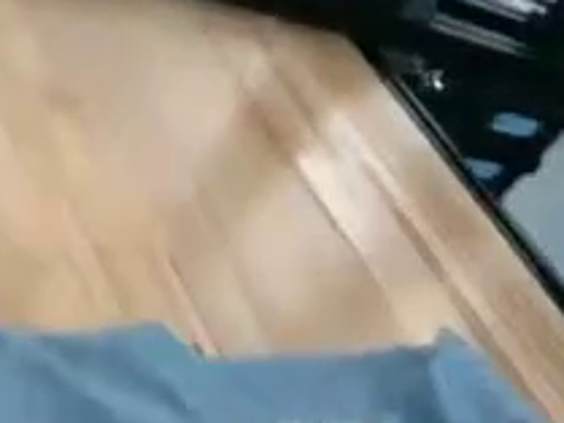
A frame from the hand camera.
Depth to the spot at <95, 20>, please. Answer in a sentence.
The camera sees the spot at <95, 20> at a depth of 34.7 centimetres.
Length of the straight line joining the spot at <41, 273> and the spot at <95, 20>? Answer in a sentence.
The distance separating the spot at <41, 273> and the spot at <95, 20> is roughly 14.9 centimetres.
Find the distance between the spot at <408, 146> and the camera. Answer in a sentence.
The distance from the camera to the spot at <408, 146> is 42.5 centimetres.
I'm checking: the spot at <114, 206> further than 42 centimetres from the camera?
No.
